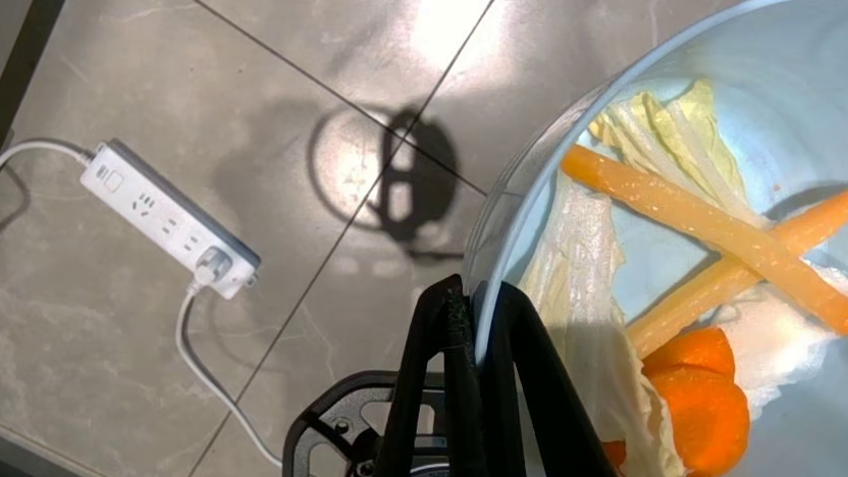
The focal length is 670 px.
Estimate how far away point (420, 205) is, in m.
0.775
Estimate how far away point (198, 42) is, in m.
0.703
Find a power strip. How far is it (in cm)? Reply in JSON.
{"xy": [122, 179], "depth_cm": 72.8}
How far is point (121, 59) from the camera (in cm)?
70.8
